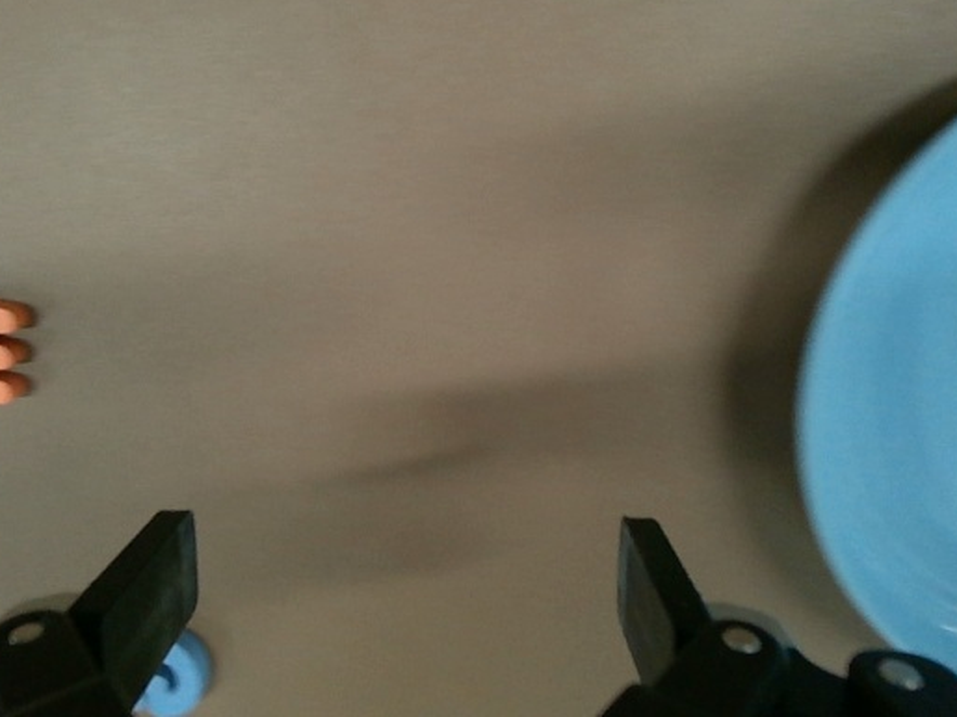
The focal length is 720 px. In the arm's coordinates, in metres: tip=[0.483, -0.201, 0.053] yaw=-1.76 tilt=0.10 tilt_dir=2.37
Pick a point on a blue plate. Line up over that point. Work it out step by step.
Blue plate: pixel (920, 391)
Spot straight below the gripper: (431, 444)
Offset right in the picture ≈ 0.144 m
Offset up in the picture ≈ 0.018 m
Picture right, in the arm's axes = (cos(yaw), sin(yaw)) = (cos(-1.76), sin(-1.76)) = (-0.188, -0.982)
Picture up, in the arm's axes = (-sin(yaw), cos(yaw)) = (0.982, -0.188)
Move = offset right × picture right + offset up × picture up = 0.144 × (-0.188, -0.982) + 0.018 × (0.982, -0.188) = (-0.009, -0.145) m
Target = tip + move = (0.483, -0.201) + (-0.009, -0.145) = (0.474, -0.346) m
Length of the move = √((-0.009)² + (-0.145)²) = 0.145 m
Lined up to begin with (within 0.02 m)? 0.145 ≥ 0.02, so no
